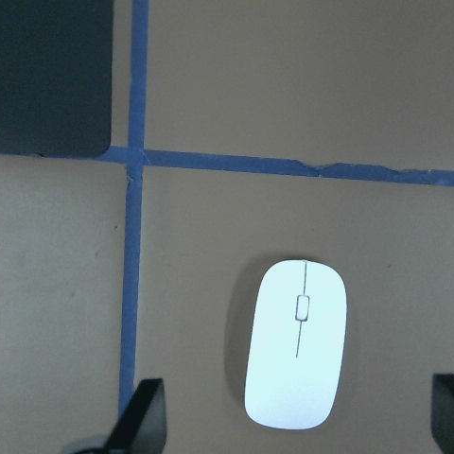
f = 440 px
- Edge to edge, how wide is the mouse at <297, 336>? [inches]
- 2 in.
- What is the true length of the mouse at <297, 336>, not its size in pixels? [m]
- 0.11 m.
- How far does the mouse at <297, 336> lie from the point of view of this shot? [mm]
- 268 mm.
